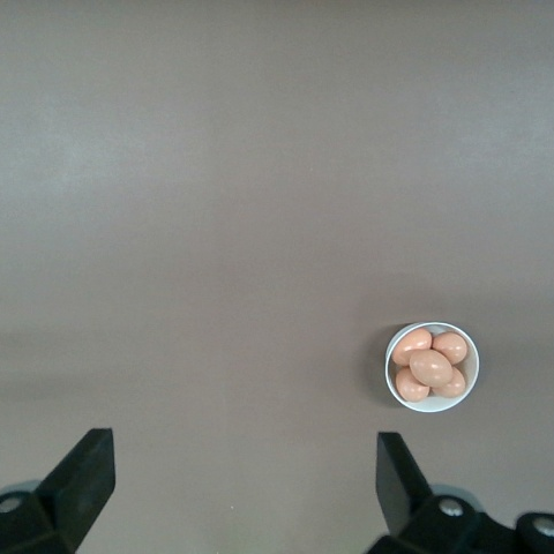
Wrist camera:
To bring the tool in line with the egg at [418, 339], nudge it right.
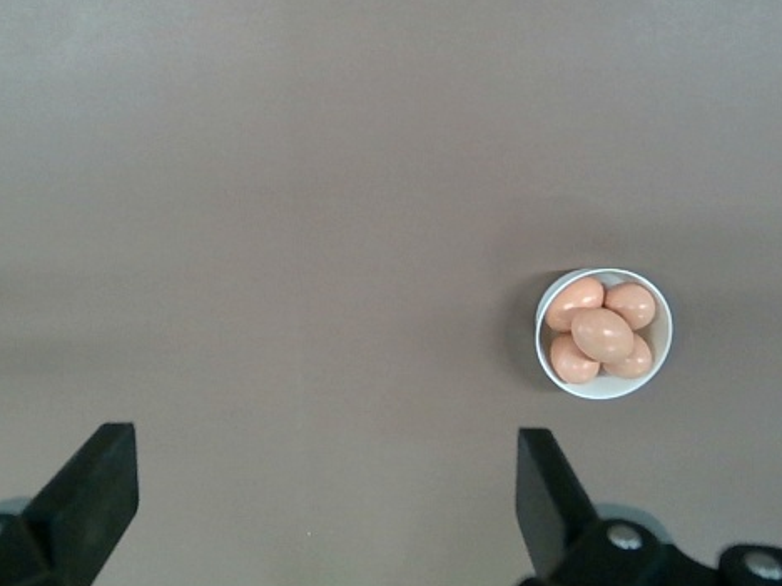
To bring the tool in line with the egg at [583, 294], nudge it right.
